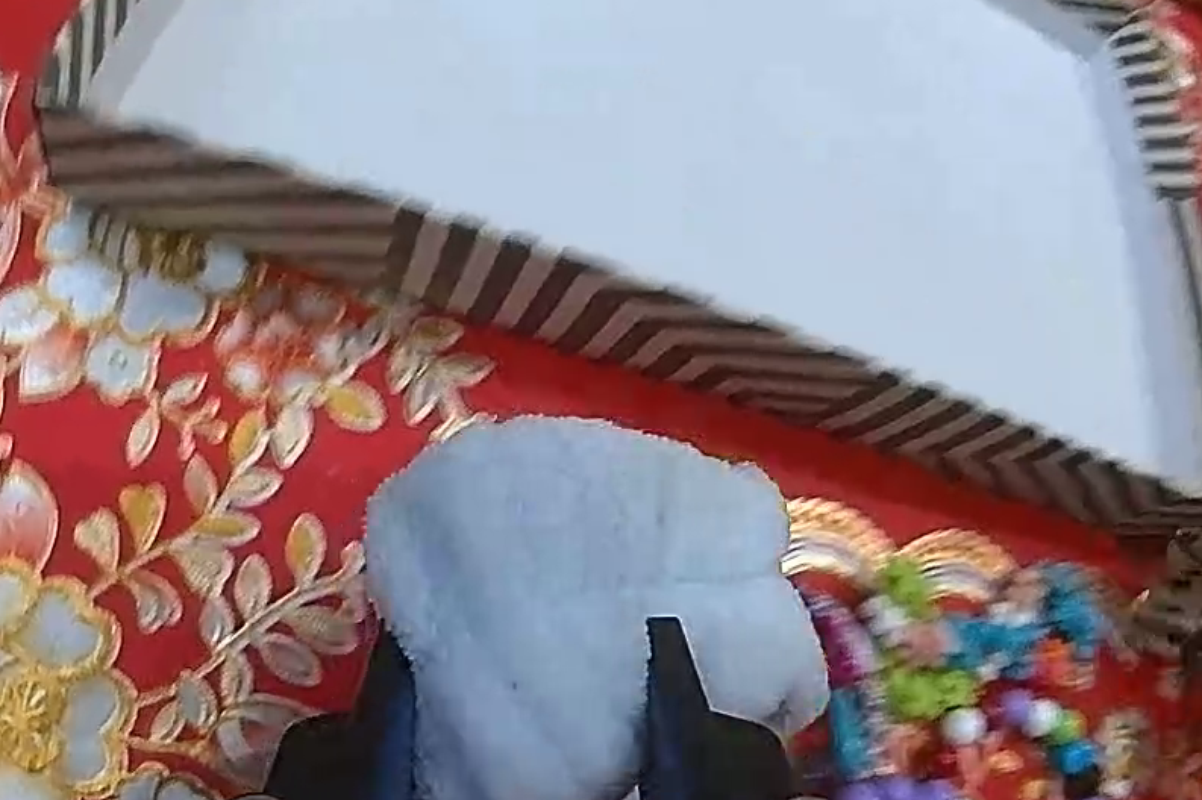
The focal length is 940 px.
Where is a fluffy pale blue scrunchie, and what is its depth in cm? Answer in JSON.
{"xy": [523, 553], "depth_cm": 11.2}
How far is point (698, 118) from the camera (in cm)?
24.3
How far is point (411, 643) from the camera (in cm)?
11.0
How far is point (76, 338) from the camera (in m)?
0.178
